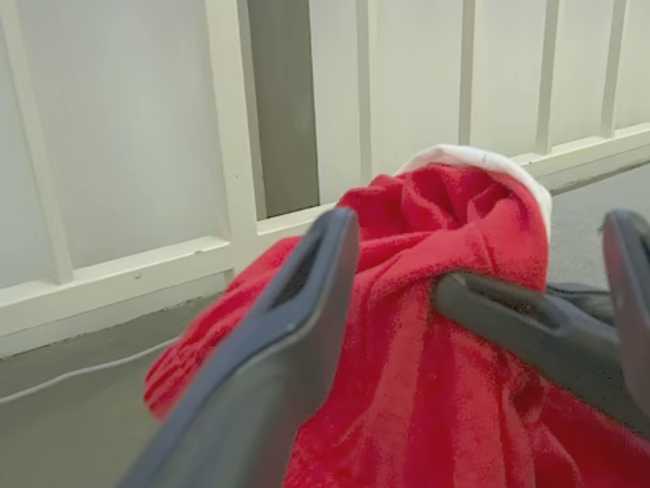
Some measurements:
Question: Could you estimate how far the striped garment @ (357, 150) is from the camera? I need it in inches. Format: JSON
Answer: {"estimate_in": null}

Question: Let me know the depth of the red garment @ (431, 422). I need it in inches. Format: JSON
Answer: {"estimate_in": 5.1}

